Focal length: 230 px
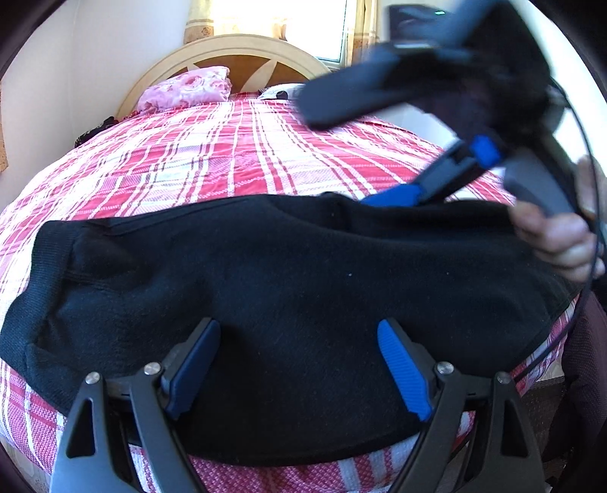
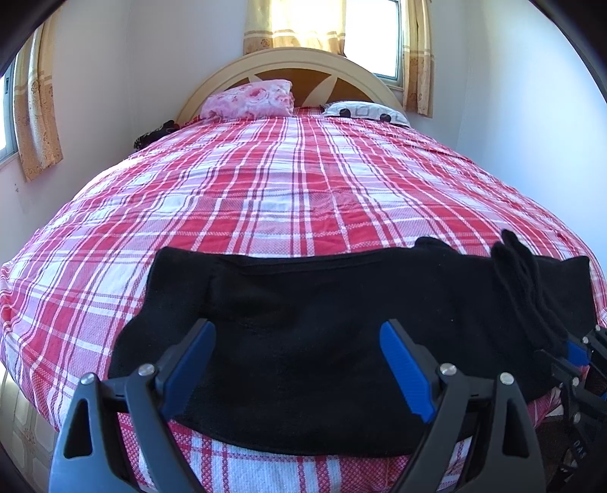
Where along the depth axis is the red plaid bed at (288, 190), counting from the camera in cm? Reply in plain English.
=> Close to 34.8 cm.
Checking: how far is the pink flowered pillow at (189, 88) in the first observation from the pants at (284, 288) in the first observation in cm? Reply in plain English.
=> About 132.1 cm.
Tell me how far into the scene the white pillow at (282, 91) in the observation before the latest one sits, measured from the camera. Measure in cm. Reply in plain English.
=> Roughly 114.5 cm.
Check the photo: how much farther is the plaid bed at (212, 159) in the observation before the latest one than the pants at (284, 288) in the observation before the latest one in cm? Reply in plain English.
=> By about 17.2 cm.
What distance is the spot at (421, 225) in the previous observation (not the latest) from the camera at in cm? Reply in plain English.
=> Approximately 13.8 cm.
